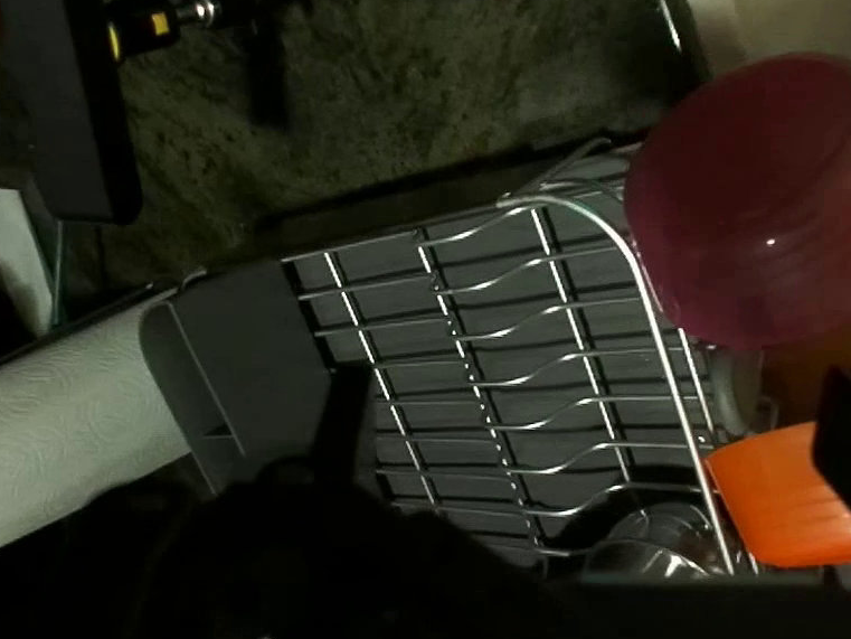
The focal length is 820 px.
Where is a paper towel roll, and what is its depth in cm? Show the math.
Location: (50, 430)
Edges: (0, 365), (68, 514)
Size in pixels = sqrt((68 - 0)**2 + (514 - 365)**2) = 164 px
Real size ~ 13.7 cm
Distance from the camera = focal length * real size / size in pixels = 820 * 13.7 / 164 = 68.5 cm
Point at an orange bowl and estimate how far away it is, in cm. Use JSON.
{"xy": [801, 531], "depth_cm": 33.2}
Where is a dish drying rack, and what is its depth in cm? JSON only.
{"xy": [547, 391], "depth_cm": 52.7}
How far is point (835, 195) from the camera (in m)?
0.271
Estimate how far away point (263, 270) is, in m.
0.593
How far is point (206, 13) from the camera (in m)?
0.453
